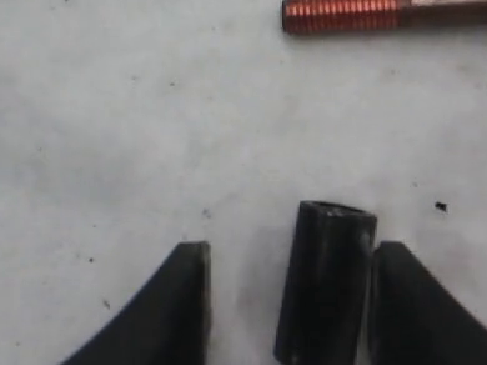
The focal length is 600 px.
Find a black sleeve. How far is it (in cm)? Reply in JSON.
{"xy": [326, 289], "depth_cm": 11.9}
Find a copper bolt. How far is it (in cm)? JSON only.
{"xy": [455, 3], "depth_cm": 13.1}
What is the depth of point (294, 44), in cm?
14.0
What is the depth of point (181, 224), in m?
0.139
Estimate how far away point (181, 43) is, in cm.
14.0
